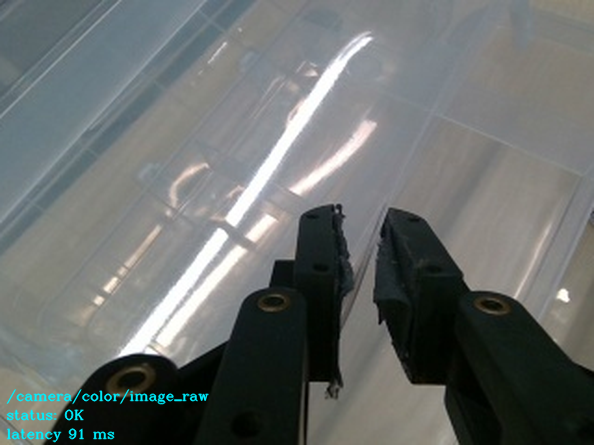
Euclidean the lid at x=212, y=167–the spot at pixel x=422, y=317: 30 cm
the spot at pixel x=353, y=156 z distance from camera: 34 cm
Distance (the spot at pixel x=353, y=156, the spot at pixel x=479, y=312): 28 cm
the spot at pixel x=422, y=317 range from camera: 8 cm
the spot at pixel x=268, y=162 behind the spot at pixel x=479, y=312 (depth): 28 cm
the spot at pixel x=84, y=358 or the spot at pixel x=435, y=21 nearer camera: the spot at pixel x=84, y=358
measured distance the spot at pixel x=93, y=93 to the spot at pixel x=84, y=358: 24 cm
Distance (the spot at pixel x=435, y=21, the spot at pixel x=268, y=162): 22 cm
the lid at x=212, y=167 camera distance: 36 cm
